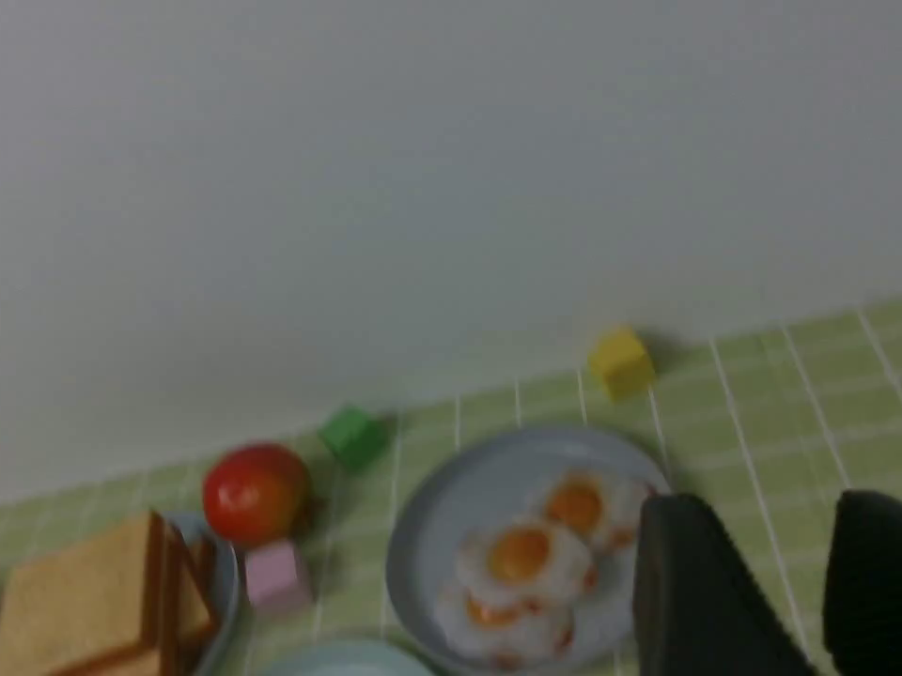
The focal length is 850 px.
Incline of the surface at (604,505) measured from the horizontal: 4 degrees
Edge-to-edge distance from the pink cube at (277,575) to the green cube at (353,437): 2.7 in
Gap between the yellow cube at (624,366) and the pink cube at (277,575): 8.1 in
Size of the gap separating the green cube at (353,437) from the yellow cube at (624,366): 5.5 in
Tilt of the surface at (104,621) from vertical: 87 degrees
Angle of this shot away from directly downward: 50 degrees
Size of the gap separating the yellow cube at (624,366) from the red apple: 7.3 in
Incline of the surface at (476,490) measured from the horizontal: 8 degrees
